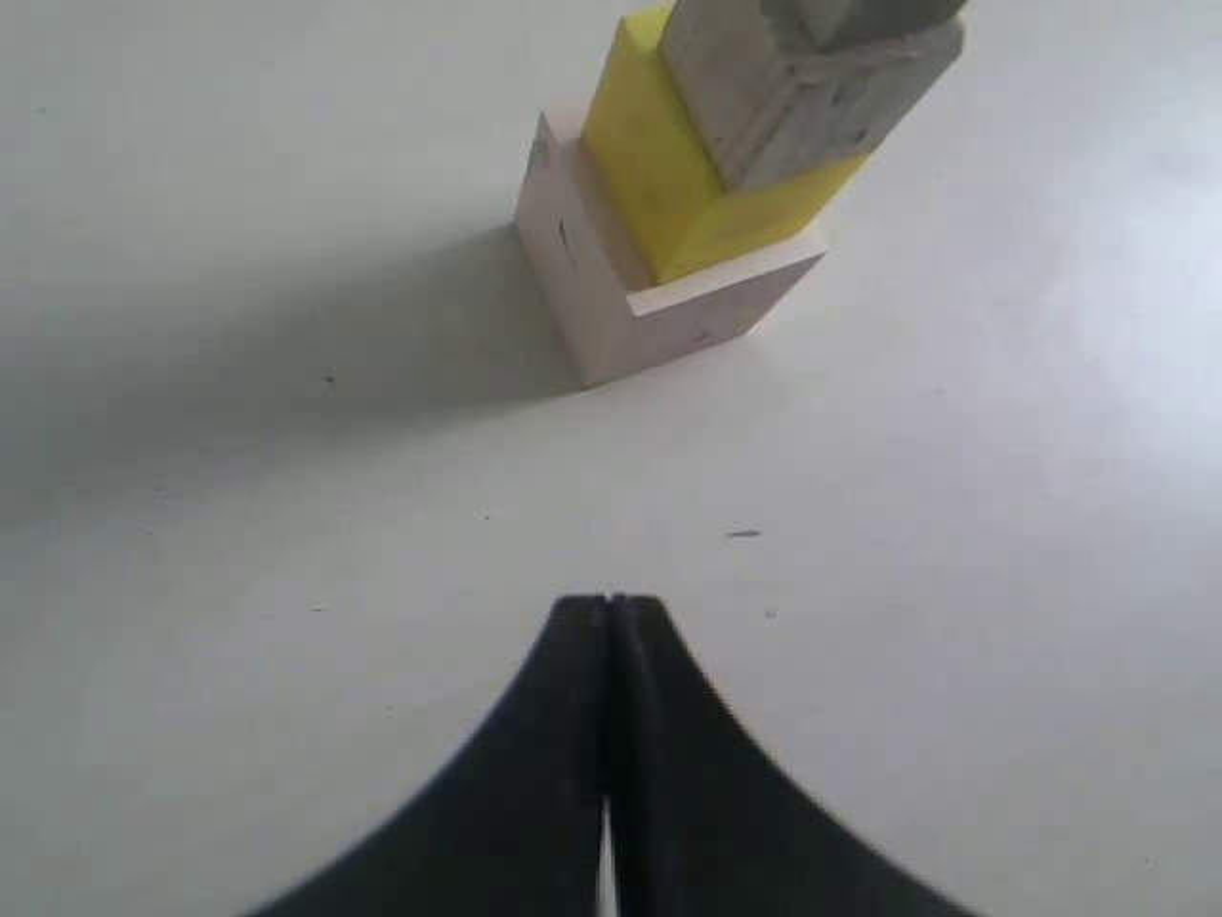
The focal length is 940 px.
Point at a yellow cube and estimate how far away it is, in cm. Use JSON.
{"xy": [690, 224], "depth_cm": 28.1}
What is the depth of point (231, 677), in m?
0.324
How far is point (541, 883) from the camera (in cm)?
6.1
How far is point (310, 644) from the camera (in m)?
0.333
